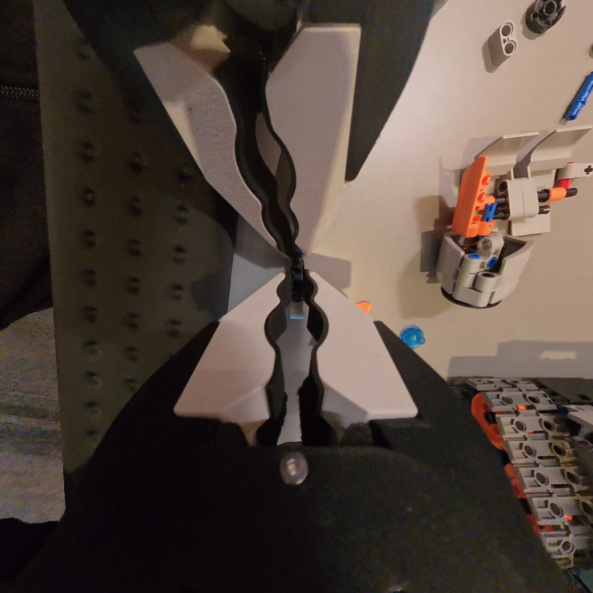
In camera coordinates, the spot at (535, 262) has a depth of 16.4 centimeters.
Out of the spot at (426, 305) and the spot at (183, 90), the one further from the camera is the spot at (426, 305).
In camera coordinates, the spot at (389, 76) has a depth of 6.1 centimeters.
From the viewpoint of this photo, the spot at (103, 287) is 14.0 centimeters away.
The range from the camera to the spot at (254, 282) is 16.3 centimeters.
The spot at (229, 332) sits 8.9 centimeters from the camera.
